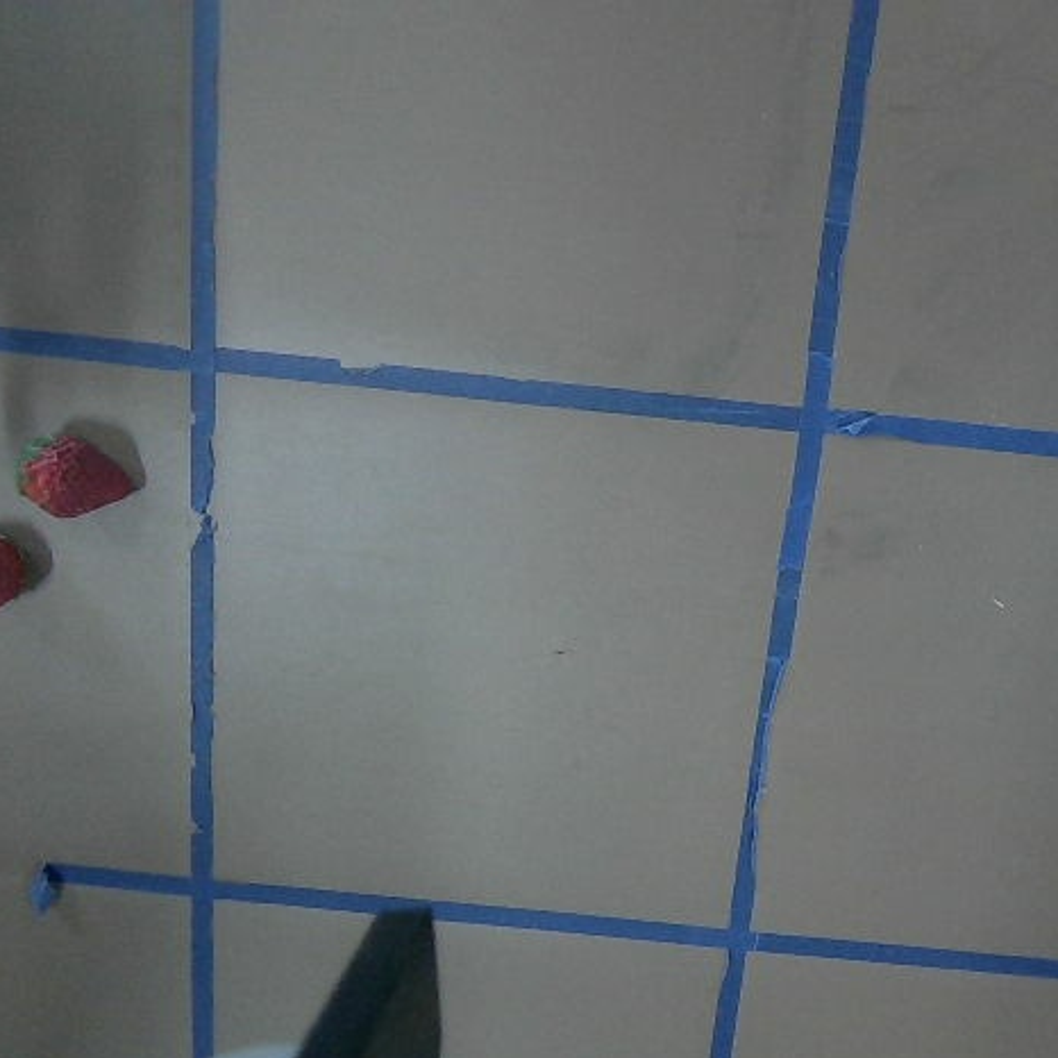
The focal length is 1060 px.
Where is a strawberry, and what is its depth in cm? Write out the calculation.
Position in the image: (69, 477)
Edges: (47, 512), (95, 448)
Size in the image = sqrt((95 - 47)^2 + (512 - 448)^2) = 80 px
Physical size: about 3.0 cm
Depth = focal length * physical size / size in the image = 1060 * 3.0 / 80 = 39.8 cm
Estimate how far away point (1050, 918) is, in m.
0.47
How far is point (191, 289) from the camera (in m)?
0.41
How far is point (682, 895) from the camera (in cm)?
47.2
